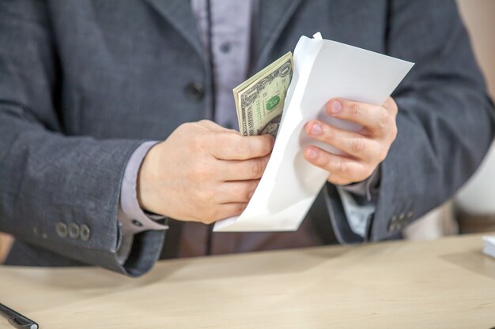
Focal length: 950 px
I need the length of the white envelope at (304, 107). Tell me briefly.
19.6 cm.

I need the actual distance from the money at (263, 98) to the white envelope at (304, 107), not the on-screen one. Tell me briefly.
Looks like 3.9 cm.

